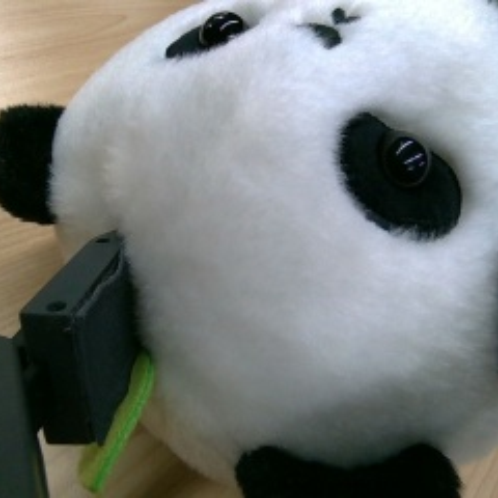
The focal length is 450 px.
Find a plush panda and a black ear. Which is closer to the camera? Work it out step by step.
Plush panda: at (316, 148), depth ≈ 7.2 cm
Black ear: at (25, 123), depth ≈ 10.2 cm
Comparison: 7.2 < 10.2
Answer: plush panda
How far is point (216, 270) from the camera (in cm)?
7.6
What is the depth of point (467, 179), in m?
0.076
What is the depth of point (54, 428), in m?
0.070
